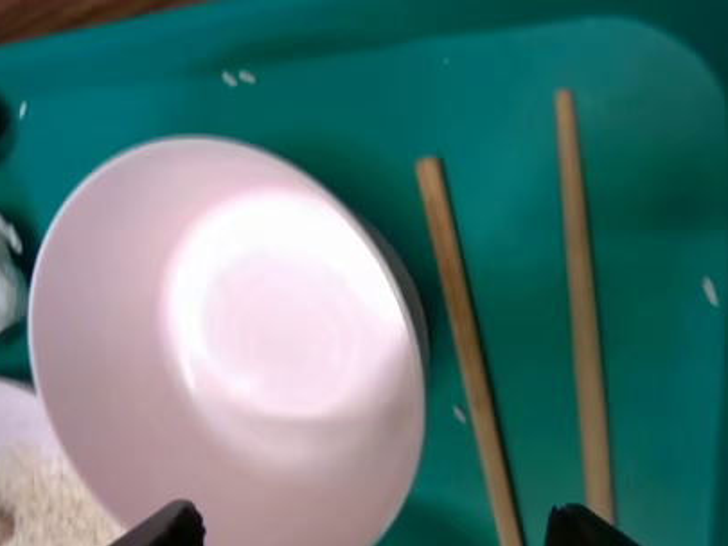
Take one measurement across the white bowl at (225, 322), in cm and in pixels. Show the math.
Physical size ≈ 11.7 cm
Opposite edges: (68, 200), (389, 521)
Apparent size = sqrt((389 - 68)^2 + (521 - 200)^2) = 454 px
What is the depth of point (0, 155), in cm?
22.3
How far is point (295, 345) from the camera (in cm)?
18.9
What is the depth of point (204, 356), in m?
0.20
